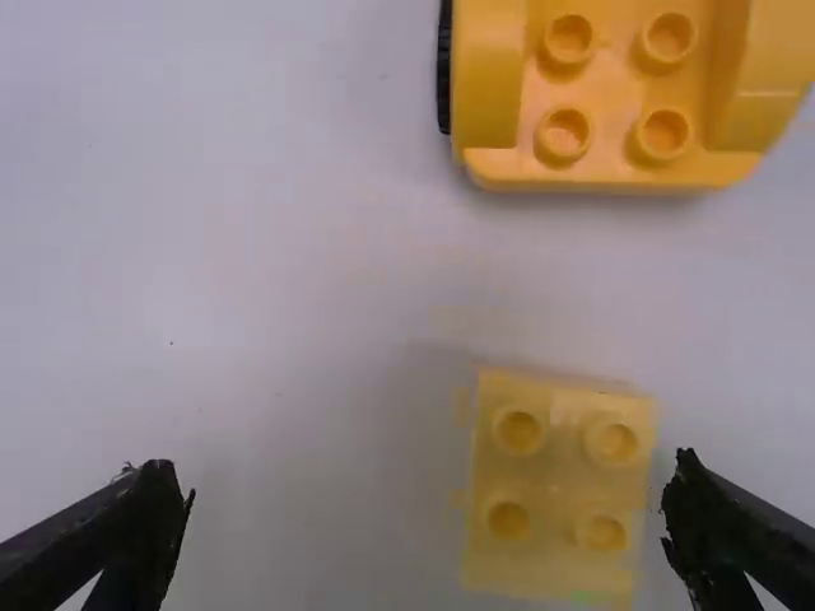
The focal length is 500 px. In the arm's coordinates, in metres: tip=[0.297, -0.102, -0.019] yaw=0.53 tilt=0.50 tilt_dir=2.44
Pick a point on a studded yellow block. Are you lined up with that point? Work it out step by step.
Studded yellow block: at (557, 489)
Spot straight below the gripper: (435, 463)
Error right in the image ≈ 0.024 m
Error up in the image ≈ 0.002 m
Image right, in the arm's axes = (cos(yaw), sin(yaw)) = (cos(0.53), sin(0.53)) = (0.863, 0.506)
Image up, in the arm's axes = (-sin(yaw), cos(yaw)) = (-0.506, 0.863)
Move = error right * image right + error up * image up = 0.024 * (0.863, 0.506) + 0.002 * (-0.506, 0.863) = (0.020, 0.014) m
Goal = tip + move = (0.297, -0.102) + (0.020, 0.014) = (0.317, -0.088) m
Distance to move = sqrt(0.020^2 + 0.014^2) = 0.024 m
Lined up (within 0.02 m)? 0.024 >= 0.02, so no
